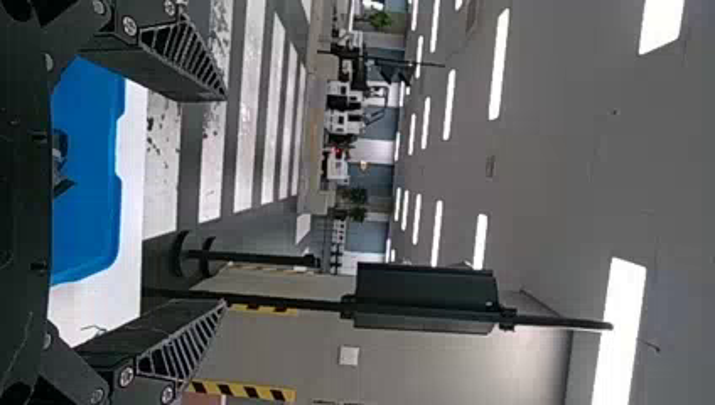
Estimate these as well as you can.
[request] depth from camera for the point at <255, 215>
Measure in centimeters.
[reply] 411 centimetres.
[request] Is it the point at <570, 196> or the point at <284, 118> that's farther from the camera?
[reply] Looks like the point at <284, 118>.
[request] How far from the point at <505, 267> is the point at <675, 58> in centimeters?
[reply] Just about 238 centimetres.
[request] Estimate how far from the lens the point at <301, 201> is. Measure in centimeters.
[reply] The camera is 717 centimetres from the point at <301, 201>.
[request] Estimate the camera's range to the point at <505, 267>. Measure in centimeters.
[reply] Somewhere near 378 centimetres.
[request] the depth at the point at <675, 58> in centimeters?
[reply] Close to 188 centimetres.
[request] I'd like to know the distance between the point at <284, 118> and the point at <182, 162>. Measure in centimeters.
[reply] About 287 centimetres.
